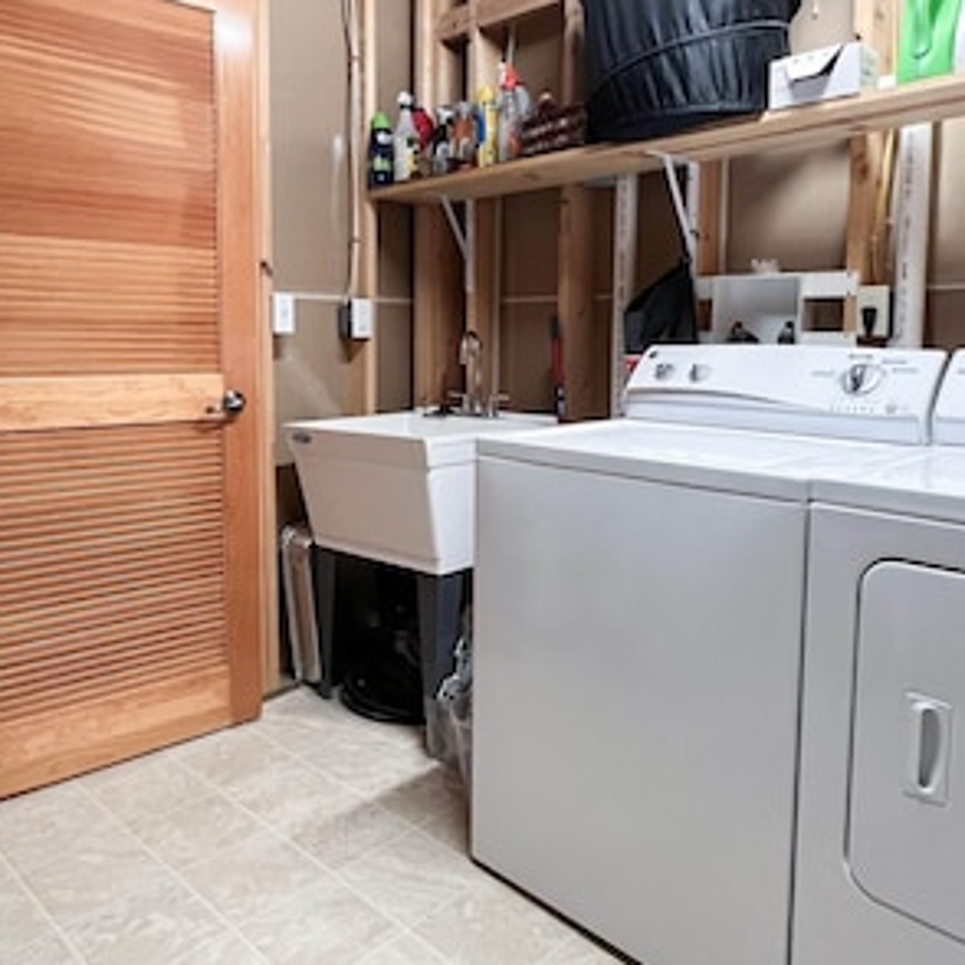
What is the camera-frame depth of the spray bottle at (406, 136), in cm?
288.3
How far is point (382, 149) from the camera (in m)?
2.887
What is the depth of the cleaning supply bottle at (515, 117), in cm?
259.4
